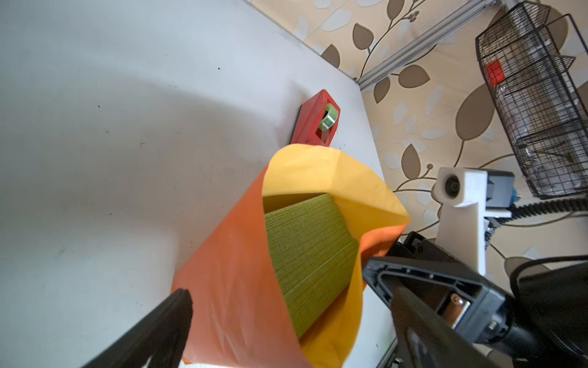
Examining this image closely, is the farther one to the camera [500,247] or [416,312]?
[500,247]

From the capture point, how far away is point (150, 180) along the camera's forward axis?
0.217m

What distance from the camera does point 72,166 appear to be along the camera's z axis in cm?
17.9

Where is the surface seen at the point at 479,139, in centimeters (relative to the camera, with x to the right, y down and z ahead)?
(52.5, -11.9, 57.7)

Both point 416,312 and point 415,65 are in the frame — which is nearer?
point 416,312

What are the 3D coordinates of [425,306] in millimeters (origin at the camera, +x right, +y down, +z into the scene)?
(51, 44, 79)

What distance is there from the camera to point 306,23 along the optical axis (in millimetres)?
524

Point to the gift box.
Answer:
(305, 254)

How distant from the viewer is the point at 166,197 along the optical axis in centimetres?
22.3

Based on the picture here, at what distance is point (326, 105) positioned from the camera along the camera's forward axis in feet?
1.269

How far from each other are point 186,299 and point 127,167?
0.587 ft

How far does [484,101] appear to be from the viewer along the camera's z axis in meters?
0.566

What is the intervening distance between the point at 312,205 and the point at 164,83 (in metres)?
0.233

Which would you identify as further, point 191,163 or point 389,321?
point 389,321

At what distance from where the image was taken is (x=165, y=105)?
248 millimetres

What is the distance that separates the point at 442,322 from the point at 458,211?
0.161m

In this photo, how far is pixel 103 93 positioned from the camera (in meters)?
0.208

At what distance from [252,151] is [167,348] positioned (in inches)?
10.57
